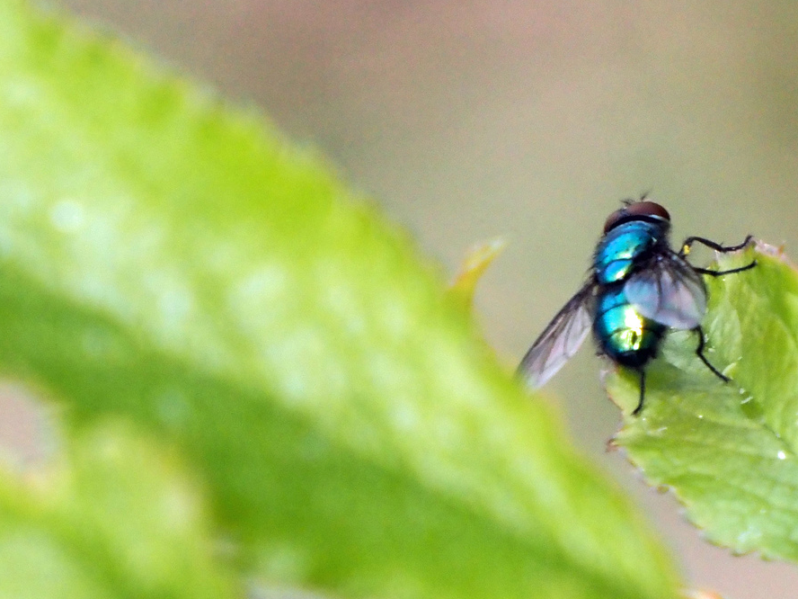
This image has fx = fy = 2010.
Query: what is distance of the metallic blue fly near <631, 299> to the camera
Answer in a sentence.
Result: That's 9.4cm.
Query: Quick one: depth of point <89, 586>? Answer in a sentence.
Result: Point <89, 586> sits about 5.2cm away.
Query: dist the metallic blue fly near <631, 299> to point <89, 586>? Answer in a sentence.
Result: The distance is about 4.7cm.
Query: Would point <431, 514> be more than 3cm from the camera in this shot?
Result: yes
